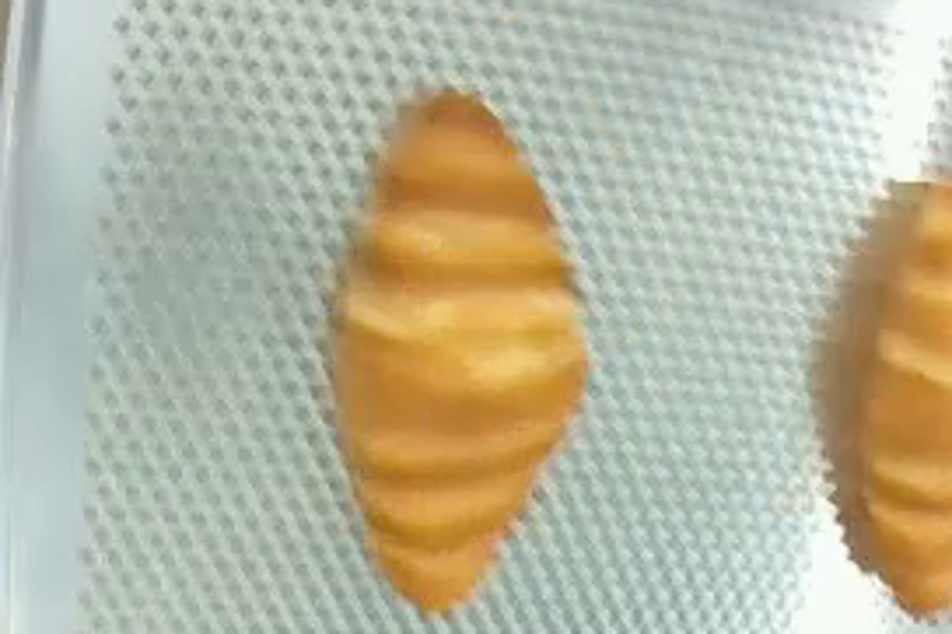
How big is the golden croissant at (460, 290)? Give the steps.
Physical size ≈ 14.4 cm
Opposite edges: (460, 92), (460, 600)
Size in pixels = 600 − 92 = 508 px
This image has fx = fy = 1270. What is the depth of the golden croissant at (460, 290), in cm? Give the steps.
Depth = focal length × physical size ÷ size in pixels = 1270 × 14.4 ÷ 508 = 36.0 cm
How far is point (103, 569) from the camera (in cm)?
37.4
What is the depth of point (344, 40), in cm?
35.3
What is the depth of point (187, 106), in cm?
34.9
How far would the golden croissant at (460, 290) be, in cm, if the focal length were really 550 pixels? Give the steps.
Depth = focal length × physical size ÷ size in pixels = 550 × 14.4 ÷ 508 = 15.6 cm
